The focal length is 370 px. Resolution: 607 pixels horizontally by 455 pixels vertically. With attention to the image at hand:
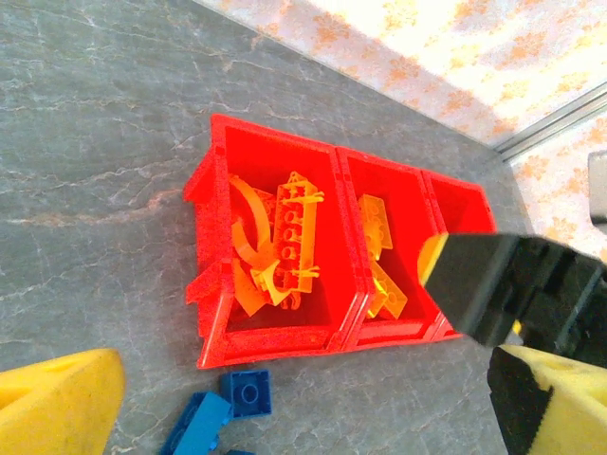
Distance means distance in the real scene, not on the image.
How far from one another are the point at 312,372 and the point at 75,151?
27.0 centimetres

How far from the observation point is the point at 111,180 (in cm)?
30.1

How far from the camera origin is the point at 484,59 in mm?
587

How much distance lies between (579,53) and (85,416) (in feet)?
2.55

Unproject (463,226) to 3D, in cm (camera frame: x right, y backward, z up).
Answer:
(21.4, -48.3, 0.3)

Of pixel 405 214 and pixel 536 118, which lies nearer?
pixel 405 214

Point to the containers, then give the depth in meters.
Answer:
[275, 133], 0.310 meters

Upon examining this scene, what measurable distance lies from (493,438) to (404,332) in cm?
19.3

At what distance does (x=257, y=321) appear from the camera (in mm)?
317

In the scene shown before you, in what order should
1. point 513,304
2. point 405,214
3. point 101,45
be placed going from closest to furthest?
point 513,304, point 101,45, point 405,214

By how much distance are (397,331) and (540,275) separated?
194mm

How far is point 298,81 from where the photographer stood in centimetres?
48.7

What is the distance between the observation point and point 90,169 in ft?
0.97

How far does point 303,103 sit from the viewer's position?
0.47 m

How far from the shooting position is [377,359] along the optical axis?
1.236ft

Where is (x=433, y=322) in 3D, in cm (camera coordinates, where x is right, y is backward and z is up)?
(13.4, -36.8, -9.4)

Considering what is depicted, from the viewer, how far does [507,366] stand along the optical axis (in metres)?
0.09

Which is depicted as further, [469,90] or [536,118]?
[536,118]
